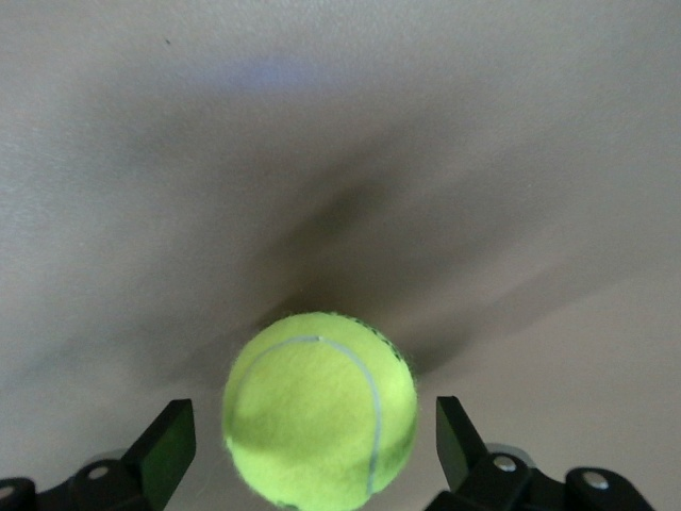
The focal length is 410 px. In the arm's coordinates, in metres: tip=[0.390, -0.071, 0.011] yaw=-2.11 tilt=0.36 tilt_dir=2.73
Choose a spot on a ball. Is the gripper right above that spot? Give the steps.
Ball: pixel (318, 410)
Spot straight below the gripper: (315, 376)
Error right in the picture ≈ 0.002 m
Error up in the picture ≈ 0.033 m (as if seen from straight overhead; perspective puts the point's pixel below the landing spot)
Picture right, in the arm's axes = (cos(yaw), sin(yaw)) = (cos(-2.11), sin(-2.11)) = (-0.513, -0.858)
Picture up, in the arm's axes = (-sin(yaw), cos(yaw)) = (0.858, -0.513)
Move = error right · picture right + error up · picture up = 0.002 · (-0.513, -0.858) + 0.033 · (0.858, -0.513) = (0.027, -0.019) m
Target = tip + move = (0.390, -0.071) + (0.027, -0.019) = (0.417, -0.090) m
Length of the move = √(0.027² + (-0.019)²) = 0.033 m
Lined up (within 0.02 m)? 0.033 ≥ 0.02, so no
